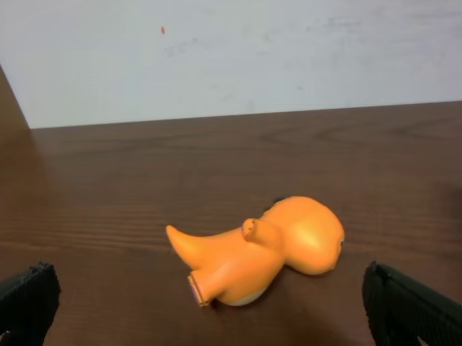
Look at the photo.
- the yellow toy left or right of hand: Right.
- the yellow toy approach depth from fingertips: 11.7 centimeters.
